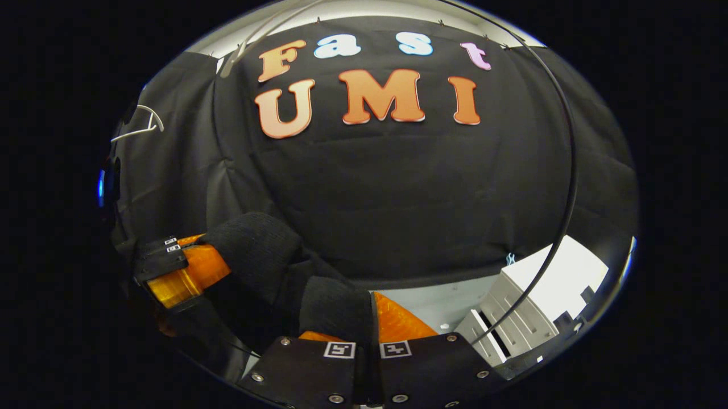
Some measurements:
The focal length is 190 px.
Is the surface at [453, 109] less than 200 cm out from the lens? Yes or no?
yes
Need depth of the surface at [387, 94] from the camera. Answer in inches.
That's 25.3 in.
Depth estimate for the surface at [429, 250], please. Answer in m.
Its depth is about 1.051 m.
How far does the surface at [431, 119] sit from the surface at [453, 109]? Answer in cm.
It's about 13.2 cm.
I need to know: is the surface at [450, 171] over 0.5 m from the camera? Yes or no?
yes
